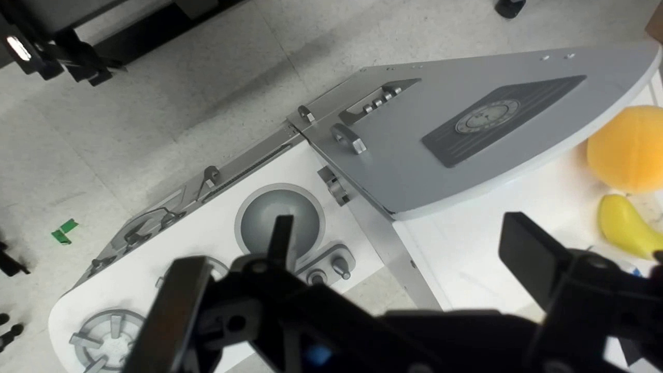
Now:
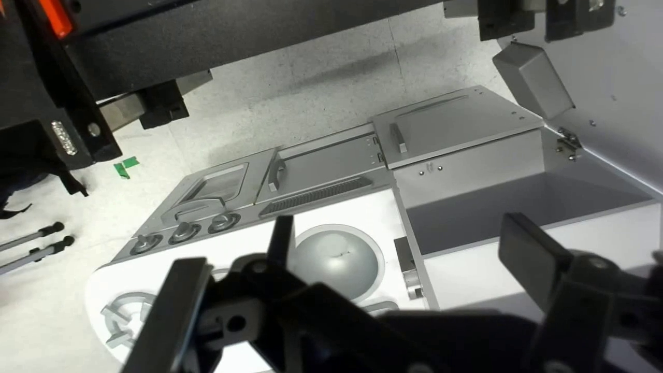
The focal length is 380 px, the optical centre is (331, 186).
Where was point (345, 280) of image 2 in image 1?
[296, 238]
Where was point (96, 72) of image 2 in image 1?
[32, 19]
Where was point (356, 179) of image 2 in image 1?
[278, 148]
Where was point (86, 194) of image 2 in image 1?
[27, 271]
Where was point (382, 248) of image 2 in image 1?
[315, 195]
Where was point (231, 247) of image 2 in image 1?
[184, 234]
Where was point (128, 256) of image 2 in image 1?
[87, 277]
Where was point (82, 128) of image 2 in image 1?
[31, 44]
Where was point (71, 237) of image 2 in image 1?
[20, 325]
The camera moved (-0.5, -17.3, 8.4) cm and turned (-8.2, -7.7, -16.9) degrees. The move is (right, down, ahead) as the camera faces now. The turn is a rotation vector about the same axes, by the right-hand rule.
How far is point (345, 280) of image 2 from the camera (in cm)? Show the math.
Same point in image 1: (296, 238)
Lens distortion: small
With the camera's turn undone = (296, 238) rotated by (8.2, 7.7, 16.9) degrees = (341, 179)
Parallax in y = 179 − 280 = -101 px
Pixels from centre = 179 − 186 = -7 px
Depth = (focal length × move down − pixels from centre × move ahead) ÷ parallax = (380 × (-17.3) − (-7) × 8.4) ÷ (-101) = (-6574 − (-58.8)) ÷ (-101) = -6515.2 ÷ (-101) = 64.5 cm
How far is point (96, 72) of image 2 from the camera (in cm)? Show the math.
Same point in image 1: (32, 19)
Lens distortion: small
With the camera's turn undone = (32, 19) rotated by (8.2, 7.7, 16.9) degrees = (152, -108)
Parallax in y = -108 − 72 = -180 px
Pixels from centre = -108 − 186 = -294 px
Depth = (focal length × move down − pixels from centre × move ahead) ÷ parallax = (380 × (-17.3) − (-294) × 8.4) ÷ (-180) = (-6574 − (-2469.6)) ÷ (-180) = -4104.4 ÷ (-180) = 22.8 cm
